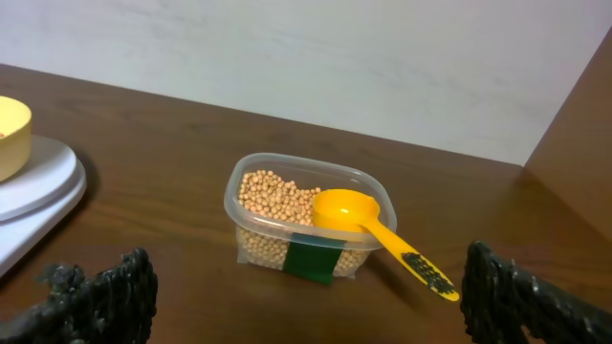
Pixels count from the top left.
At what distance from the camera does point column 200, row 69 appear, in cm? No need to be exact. Point column 200, row 69 sits about 57 centimeters away.
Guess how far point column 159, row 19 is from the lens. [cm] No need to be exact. 52 centimeters, roughly.
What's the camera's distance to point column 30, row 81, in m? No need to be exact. Estimated at 0.56 meters.
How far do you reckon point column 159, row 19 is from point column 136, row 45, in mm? My estimate is 63 millimeters.
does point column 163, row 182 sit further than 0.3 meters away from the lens yes
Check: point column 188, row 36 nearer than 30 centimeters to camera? no
